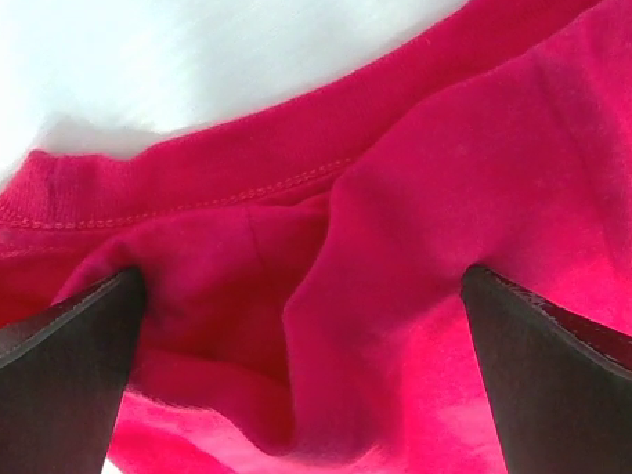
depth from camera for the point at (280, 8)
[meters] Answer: About 0.114 meters.
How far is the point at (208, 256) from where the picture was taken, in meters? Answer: Approximately 0.137 meters.
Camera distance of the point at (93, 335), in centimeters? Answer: Roughly 11.4 centimeters from the viewpoint.
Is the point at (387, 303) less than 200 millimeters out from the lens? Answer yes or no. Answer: Yes.
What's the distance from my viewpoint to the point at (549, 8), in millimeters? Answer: The depth is 117 millimeters.
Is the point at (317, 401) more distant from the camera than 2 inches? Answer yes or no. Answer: Yes.
